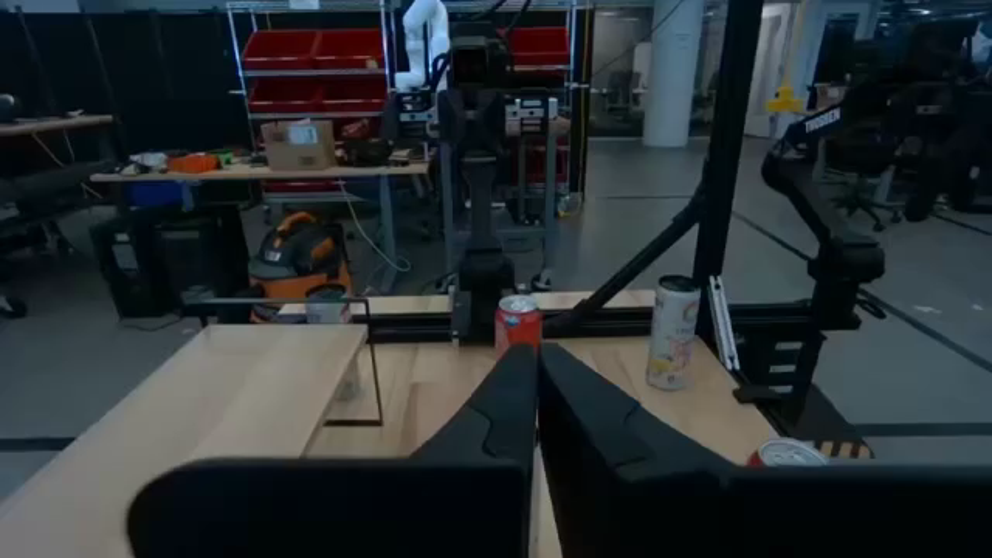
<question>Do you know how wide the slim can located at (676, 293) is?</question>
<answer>I'd put it at 2.1 inches.</answer>
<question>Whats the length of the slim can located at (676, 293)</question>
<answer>6.2 inches.</answer>
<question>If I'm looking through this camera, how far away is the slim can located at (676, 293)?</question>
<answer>I'd say 25.8 inches.</answer>
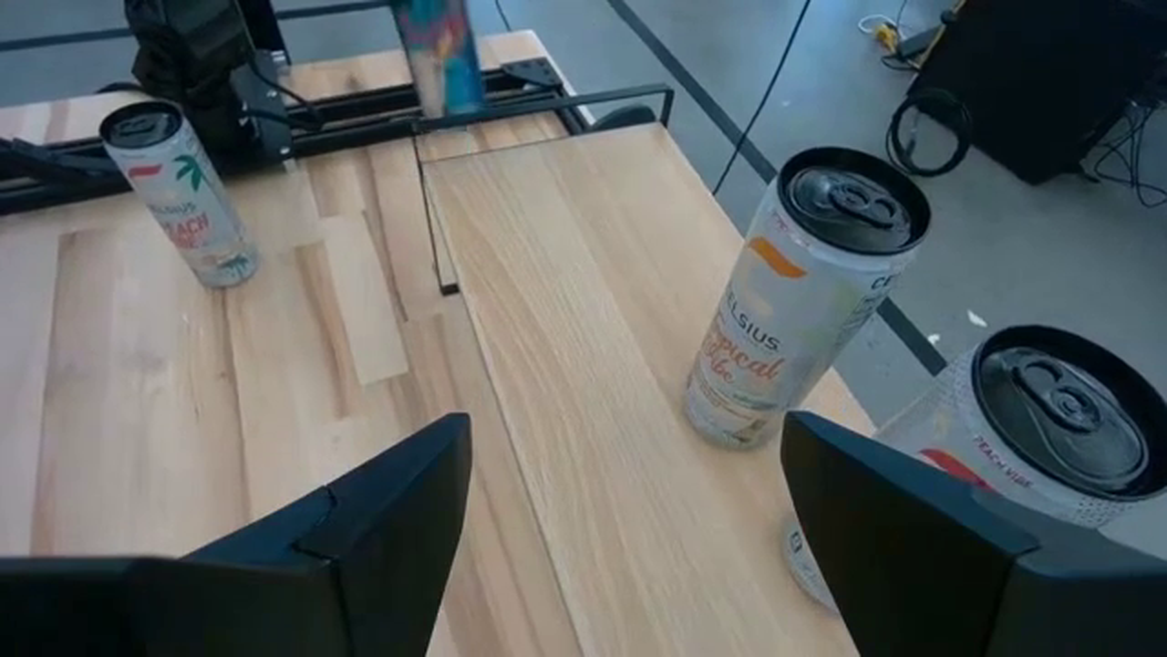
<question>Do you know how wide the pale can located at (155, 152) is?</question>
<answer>I'd put it at 2.2 inches.</answer>
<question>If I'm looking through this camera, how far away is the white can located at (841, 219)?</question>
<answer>I'd say 8.1 inches.</answer>
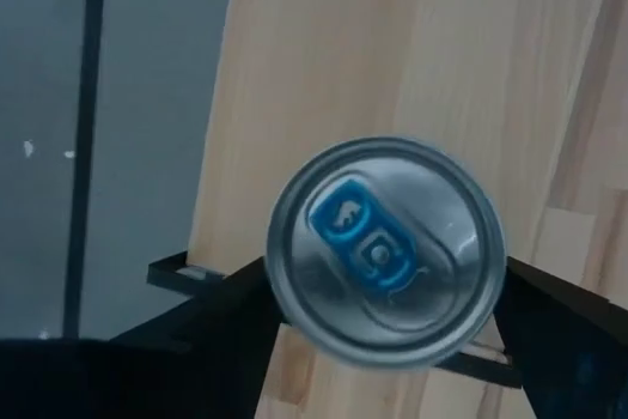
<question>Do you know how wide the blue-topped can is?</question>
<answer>I'd put it at 2.1 inches.</answer>
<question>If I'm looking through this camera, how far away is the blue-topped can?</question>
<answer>I'd say 3.4 inches.</answer>
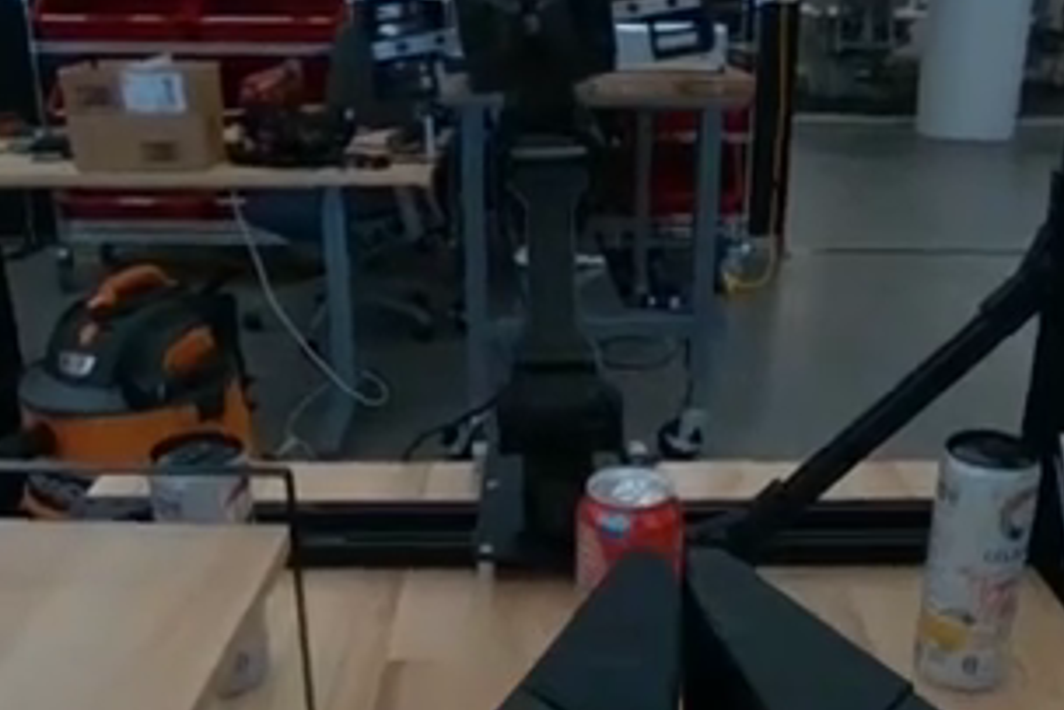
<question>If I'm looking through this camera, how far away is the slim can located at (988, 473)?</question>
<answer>I'd say 25.9 inches.</answer>
